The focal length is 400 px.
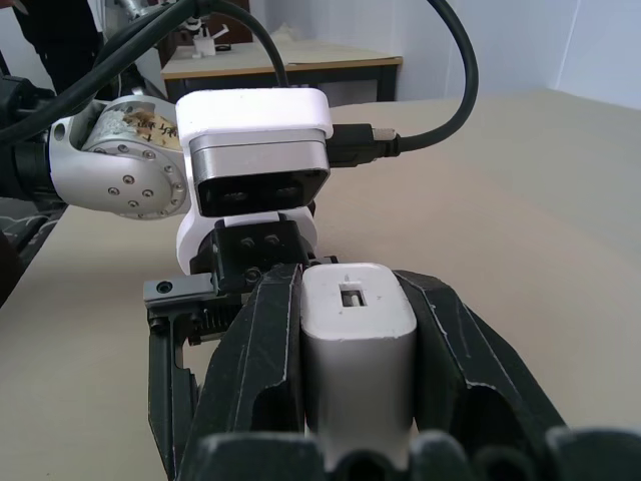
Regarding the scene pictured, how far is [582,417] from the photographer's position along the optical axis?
16.7 cm

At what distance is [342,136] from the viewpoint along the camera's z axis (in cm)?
14.0

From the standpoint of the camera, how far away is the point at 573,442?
1.93 inches

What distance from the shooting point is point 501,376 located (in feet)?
0.197

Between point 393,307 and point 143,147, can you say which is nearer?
point 393,307

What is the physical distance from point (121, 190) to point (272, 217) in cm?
9.6

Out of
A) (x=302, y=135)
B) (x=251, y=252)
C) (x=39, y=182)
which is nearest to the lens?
(x=302, y=135)

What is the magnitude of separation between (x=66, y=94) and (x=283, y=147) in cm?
8.8

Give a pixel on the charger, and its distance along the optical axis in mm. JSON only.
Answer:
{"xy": [358, 342], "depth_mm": 69}

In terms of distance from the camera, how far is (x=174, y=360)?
0.134 m

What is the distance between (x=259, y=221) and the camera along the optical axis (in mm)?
166

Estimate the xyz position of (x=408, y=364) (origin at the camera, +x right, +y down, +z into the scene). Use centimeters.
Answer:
(1.7, 2.3, 7.3)

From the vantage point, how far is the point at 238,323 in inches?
2.70

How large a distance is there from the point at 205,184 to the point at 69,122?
0.131 metres

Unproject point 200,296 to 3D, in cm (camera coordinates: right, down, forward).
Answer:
(-4.2, 2.1, 14.5)

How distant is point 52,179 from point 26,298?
0.106m

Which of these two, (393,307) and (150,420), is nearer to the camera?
(393,307)

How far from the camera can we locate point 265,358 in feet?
0.197
